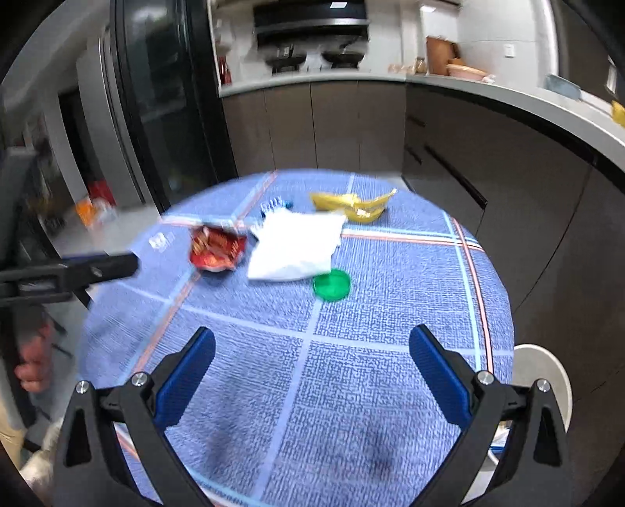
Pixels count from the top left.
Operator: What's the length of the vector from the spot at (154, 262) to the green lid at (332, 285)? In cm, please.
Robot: 26 cm
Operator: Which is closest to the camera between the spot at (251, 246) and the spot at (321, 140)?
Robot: The spot at (251, 246)
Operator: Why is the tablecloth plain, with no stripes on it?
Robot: The tablecloth isn't plain; it has light and reddish stripes crossing it.
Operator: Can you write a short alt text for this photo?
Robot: A robot gripper with blue pads faces a cloth-covered round table holding a few small items in a kitchen.
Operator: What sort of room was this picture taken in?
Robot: A kitchen
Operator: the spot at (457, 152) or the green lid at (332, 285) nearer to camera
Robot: The green lid at (332, 285)
